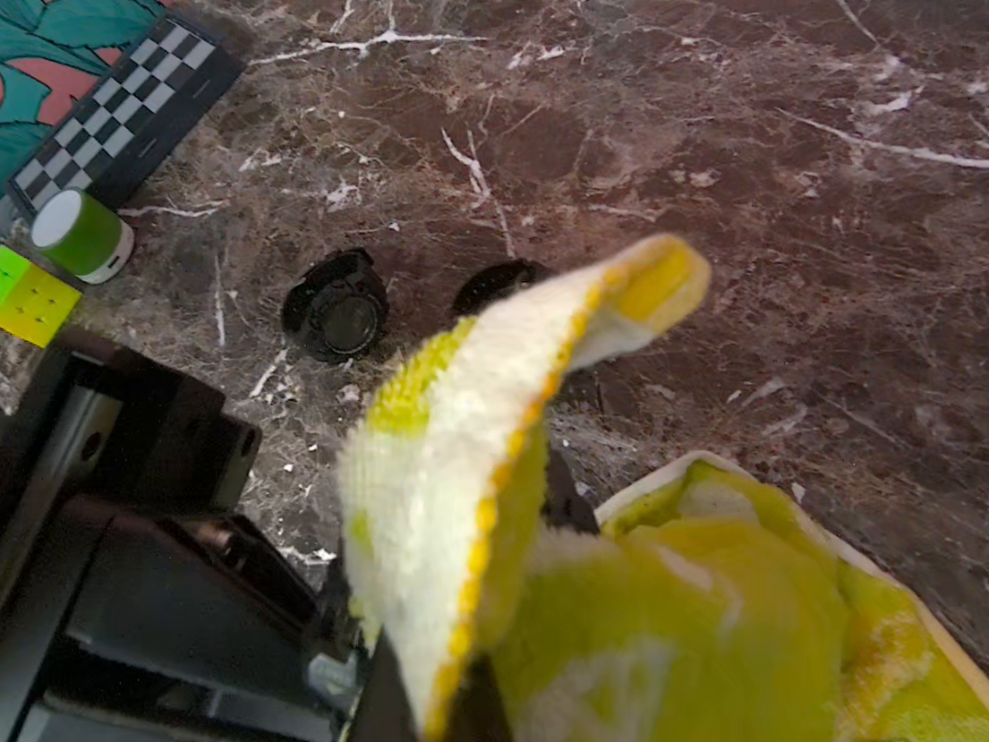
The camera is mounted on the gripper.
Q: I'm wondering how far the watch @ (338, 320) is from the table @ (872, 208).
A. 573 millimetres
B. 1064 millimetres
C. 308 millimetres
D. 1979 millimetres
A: C. 308 millimetres
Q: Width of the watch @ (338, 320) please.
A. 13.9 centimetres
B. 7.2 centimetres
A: B. 7.2 centimetres
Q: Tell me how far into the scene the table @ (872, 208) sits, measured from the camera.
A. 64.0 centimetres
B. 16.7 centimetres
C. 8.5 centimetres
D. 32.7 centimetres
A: D. 32.7 centimetres
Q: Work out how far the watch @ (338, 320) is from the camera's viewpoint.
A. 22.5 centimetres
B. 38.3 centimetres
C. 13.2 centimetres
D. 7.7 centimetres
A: B. 38.3 centimetres
